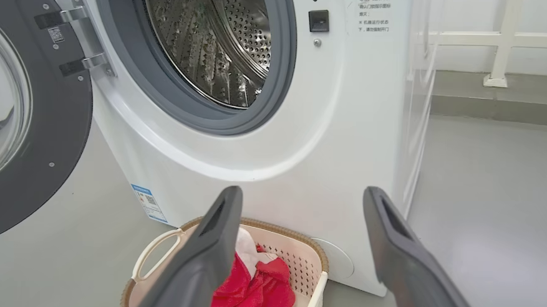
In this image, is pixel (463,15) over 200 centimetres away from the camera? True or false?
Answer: false
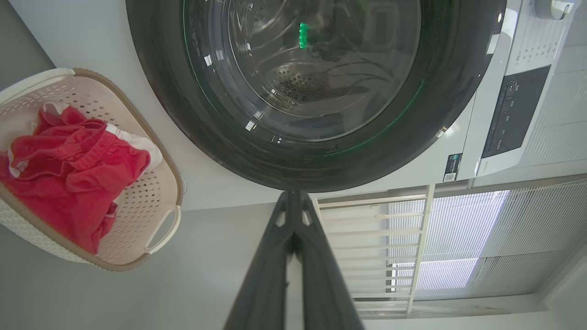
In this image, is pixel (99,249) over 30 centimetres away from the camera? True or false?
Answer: true
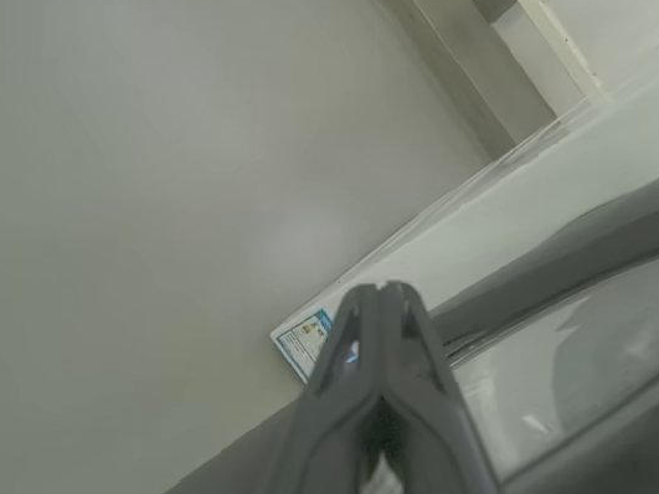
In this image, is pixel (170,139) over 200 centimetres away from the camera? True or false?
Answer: false
